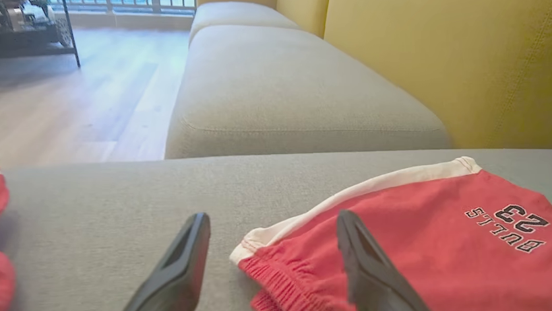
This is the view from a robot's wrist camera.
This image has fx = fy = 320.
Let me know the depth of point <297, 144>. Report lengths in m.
Its depth is about 0.586 m.
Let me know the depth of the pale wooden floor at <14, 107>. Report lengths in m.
Its depth is about 1.456 m.
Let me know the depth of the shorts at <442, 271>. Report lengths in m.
Its depth is about 0.214 m.
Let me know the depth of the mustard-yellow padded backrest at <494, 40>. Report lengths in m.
Its depth is about 0.620 m.
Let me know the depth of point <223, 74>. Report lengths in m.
Its depth is about 0.760 m.
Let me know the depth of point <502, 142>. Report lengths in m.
Its depth is about 0.644 m.
